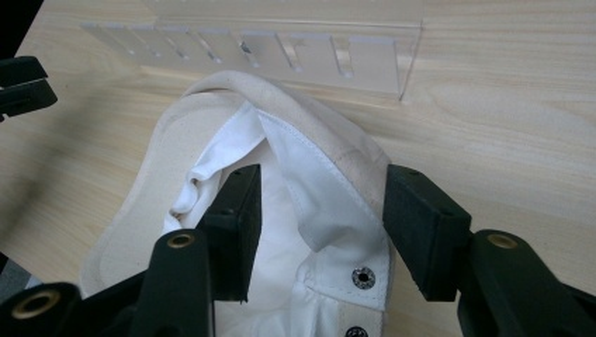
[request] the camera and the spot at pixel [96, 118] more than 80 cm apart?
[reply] no
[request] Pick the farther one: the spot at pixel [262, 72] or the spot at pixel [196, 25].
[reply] the spot at pixel [196, 25]
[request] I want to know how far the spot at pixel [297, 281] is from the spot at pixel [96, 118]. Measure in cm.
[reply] 32.5 cm
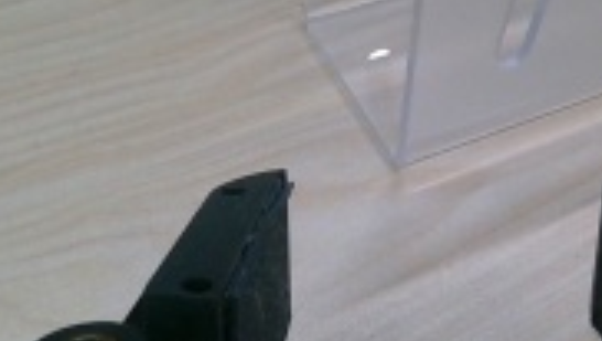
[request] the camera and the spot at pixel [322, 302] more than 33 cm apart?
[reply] no
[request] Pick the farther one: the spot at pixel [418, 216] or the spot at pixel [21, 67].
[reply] the spot at pixel [21, 67]
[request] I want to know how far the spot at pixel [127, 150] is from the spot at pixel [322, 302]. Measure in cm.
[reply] 6.8 cm
